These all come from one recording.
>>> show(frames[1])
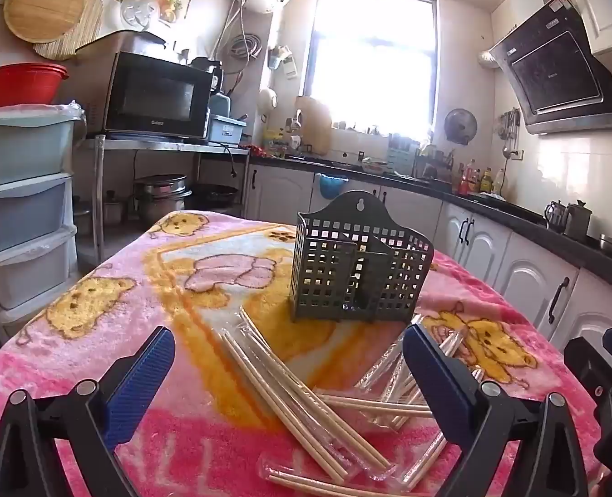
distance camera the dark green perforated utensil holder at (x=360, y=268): Roughly 1.1 feet
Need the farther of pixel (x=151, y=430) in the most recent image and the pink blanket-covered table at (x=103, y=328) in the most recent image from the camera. The pink blanket-covered table at (x=103, y=328) in the most recent image
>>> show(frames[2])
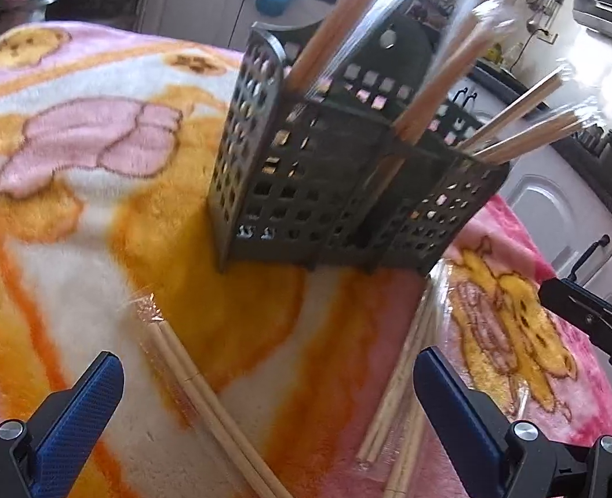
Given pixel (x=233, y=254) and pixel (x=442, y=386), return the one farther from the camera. Pixel (x=233, y=254)
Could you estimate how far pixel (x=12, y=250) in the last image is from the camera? Roughly 0.5 feet
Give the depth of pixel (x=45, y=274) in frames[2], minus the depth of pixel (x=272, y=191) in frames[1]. -5.2 feet
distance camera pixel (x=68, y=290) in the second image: Roughly 0.5 feet
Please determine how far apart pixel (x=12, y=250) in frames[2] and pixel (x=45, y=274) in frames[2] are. Roughly 0.1 feet
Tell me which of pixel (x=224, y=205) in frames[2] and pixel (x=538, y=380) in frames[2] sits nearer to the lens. Pixel (x=224, y=205) in frames[2]
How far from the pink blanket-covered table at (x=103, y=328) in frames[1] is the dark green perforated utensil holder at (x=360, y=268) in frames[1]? Roughly 1.0 feet
